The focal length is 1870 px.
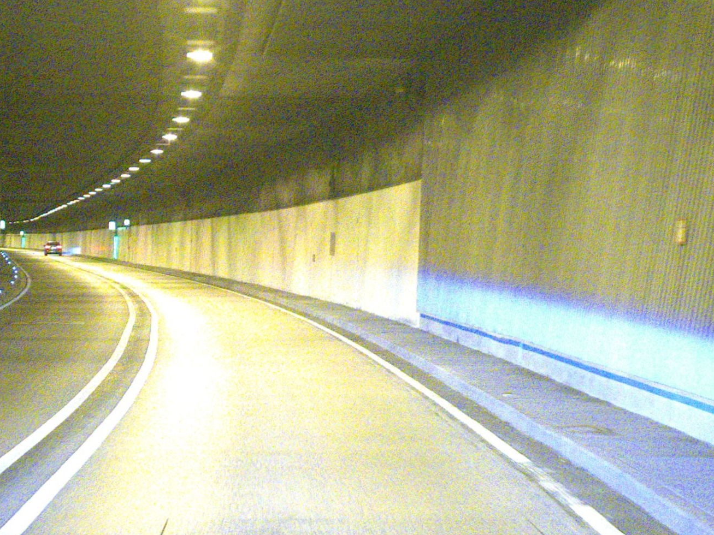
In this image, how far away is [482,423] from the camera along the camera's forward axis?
641 inches

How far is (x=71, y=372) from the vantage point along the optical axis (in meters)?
22.5

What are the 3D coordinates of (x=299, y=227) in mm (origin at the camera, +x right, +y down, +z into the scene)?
(-1875, -1279, 60382)

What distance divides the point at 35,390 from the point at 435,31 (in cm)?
1107

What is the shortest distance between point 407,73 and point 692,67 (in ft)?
72.7

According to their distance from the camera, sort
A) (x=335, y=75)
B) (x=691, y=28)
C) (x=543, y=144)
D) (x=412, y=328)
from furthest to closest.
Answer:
(x=335, y=75) > (x=412, y=328) > (x=543, y=144) > (x=691, y=28)

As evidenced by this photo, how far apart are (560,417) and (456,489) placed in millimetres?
3939

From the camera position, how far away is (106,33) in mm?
29190

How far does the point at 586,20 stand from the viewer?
1957cm

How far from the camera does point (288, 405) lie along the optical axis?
59.0 feet

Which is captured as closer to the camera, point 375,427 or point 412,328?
point 375,427

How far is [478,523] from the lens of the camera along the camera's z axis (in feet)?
34.0

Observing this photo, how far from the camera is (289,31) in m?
28.7

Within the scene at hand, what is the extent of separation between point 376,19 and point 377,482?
1590 cm

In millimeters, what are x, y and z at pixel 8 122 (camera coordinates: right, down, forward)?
(-9955, -4118, 53385)

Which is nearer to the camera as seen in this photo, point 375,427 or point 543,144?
point 375,427

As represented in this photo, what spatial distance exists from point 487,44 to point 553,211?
6.31m

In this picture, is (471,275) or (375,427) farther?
(471,275)

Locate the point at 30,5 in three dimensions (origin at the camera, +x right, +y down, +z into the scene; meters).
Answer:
(-4.47, -3.57, 25.61)

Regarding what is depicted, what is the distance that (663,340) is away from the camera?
15557 millimetres

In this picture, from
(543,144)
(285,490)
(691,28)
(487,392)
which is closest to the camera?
(285,490)

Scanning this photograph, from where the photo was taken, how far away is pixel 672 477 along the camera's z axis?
37.5 feet

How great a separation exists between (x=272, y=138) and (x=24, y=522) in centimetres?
5070
